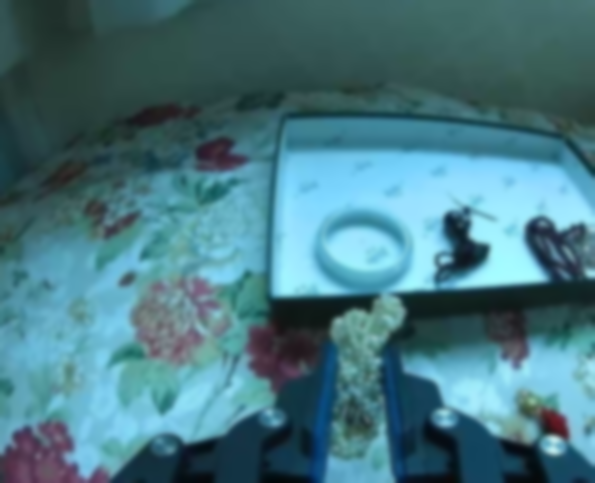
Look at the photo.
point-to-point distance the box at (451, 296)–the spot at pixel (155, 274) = 20.5 cm
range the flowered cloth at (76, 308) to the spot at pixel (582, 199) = 49.1 cm
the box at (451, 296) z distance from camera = 18.8 cm
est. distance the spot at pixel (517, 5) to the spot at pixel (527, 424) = 60.2 cm
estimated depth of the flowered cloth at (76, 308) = 22.9 cm
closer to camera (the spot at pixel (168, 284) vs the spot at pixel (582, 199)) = the spot at pixel (168, 284)
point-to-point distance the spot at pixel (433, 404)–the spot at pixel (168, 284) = 20.8 cm
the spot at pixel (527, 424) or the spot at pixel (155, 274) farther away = the spot at pixel (155, 274)
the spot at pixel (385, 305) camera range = 13.0 cm
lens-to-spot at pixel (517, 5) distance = 39.6 cm
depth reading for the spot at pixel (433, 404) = 7.5 cm
